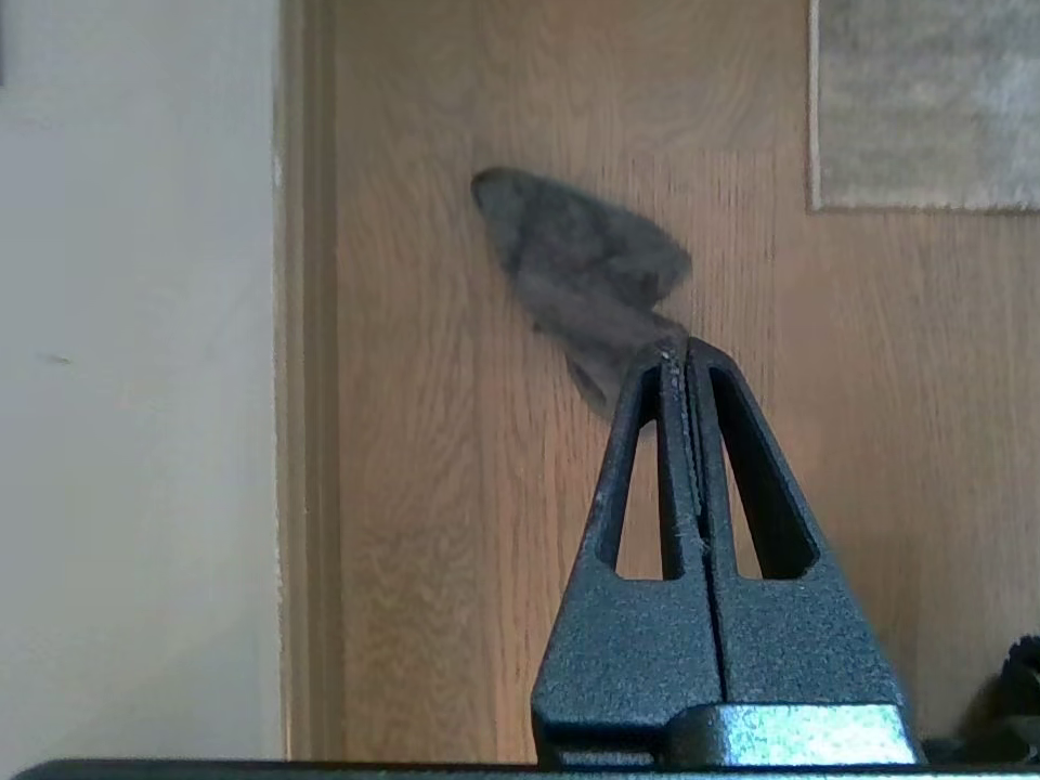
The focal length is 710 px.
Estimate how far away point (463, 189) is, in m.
0.59
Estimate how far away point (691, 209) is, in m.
0.59
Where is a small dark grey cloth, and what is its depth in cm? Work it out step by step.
Position in the image: (593, 261)
Edges: (524, 306), (650, 221)
Size in pixels = √((650 - 524)² + (306 - 221)²) = 152 px
Actual size ≈ 12.9 cm
Distance from the camera = focal length × actual size / size in pixels = 710 × 12.9 / 152 = 60.3 cm
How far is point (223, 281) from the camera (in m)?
0.46
